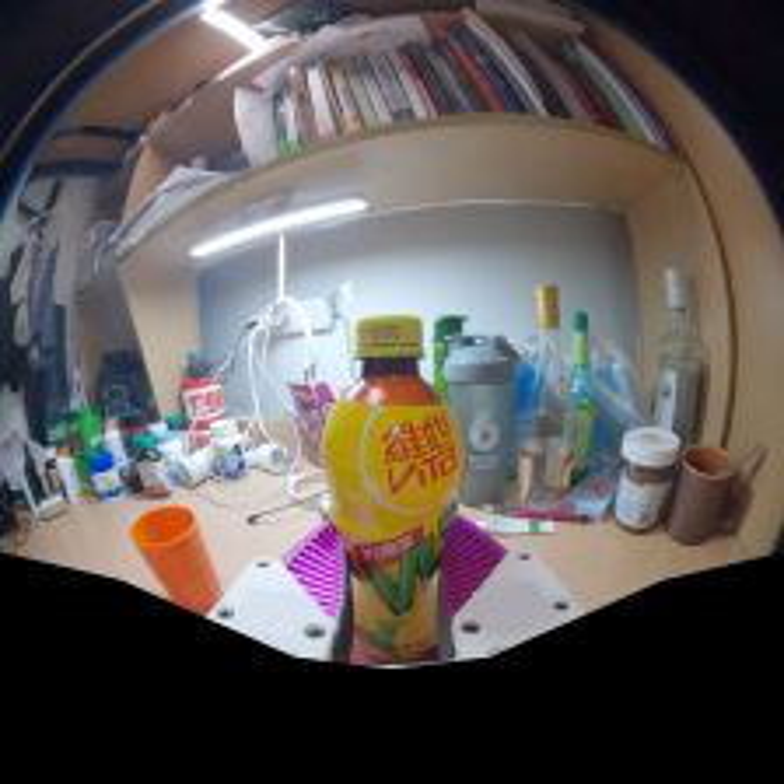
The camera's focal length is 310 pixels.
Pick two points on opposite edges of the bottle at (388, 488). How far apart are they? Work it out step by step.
Actual span: about 4.2 cm
Edge pixels: (330, 488), (456, 488)
Apparent span = 456 - 330 = 126 px
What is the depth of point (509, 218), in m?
0.555
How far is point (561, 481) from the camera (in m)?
0.337
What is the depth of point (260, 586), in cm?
7.4
